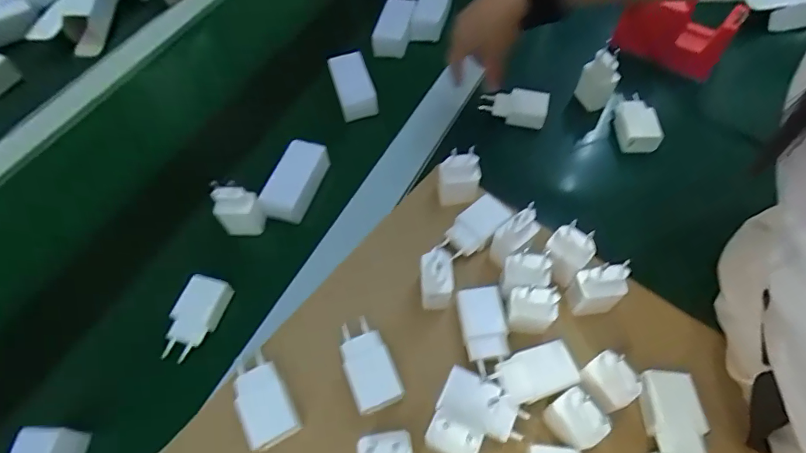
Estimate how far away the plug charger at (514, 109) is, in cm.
56.0
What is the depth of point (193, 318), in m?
0.433
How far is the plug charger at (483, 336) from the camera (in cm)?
41.5
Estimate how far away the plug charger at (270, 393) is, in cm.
38.2
